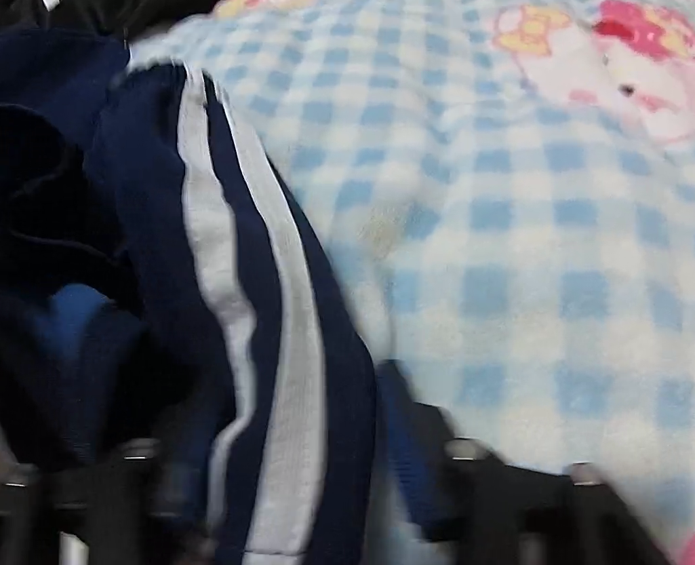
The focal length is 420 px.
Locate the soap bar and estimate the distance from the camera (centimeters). Not visible
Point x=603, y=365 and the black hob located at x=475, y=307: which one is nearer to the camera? Not in frame
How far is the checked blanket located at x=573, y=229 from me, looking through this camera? 12.0cm
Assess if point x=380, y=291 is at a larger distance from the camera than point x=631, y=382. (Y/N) Y
